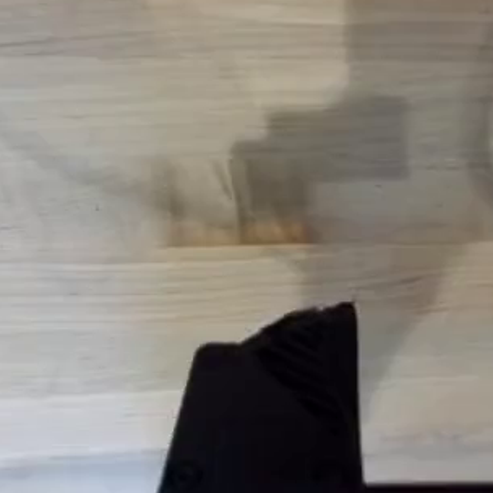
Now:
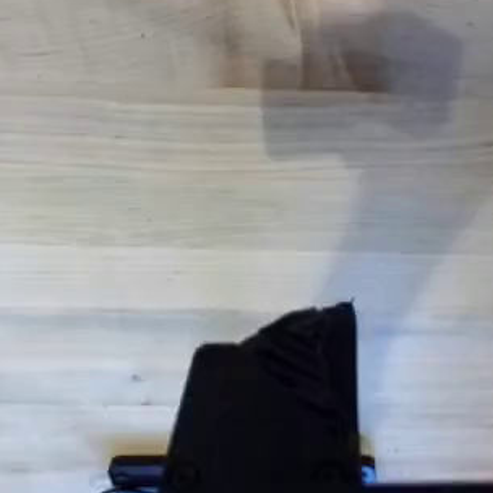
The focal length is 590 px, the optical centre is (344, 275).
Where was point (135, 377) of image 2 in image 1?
out of view
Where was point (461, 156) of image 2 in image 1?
[385, 292]
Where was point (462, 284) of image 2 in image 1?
[401, 406]
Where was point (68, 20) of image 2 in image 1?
[30, 199]
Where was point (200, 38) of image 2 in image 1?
[148, 208]
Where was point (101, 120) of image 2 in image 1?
[57, 281]
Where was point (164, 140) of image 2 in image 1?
[116, 294]
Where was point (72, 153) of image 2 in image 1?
[29, 311]
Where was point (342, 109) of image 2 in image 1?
[277, 259]
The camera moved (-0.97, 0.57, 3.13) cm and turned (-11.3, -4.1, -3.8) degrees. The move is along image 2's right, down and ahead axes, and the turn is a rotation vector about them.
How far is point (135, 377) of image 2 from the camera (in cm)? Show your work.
In image 1: out of view, so can't triangulate
Estimated depth ~ 38.8 cm
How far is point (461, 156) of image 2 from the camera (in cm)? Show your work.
In image 1: (385, 292)
Lens distortion: small
Corrected for the turn = (385, 292) rotated by (11.3, 4.1, 3.8) degrees = (431, 179)
Disparity in x = 431 - 461 = -30 px
Pixels from centre = 431 - 344 = 87 px
Depth = (focal length * move right - pixels from centre * move ahead) / disparity = (590 * (-0.97) - 87 * 3.13) / (-30) = (-572.3 - 272.31) / (-30) = -844.61 / (-30) = 28.2 cm
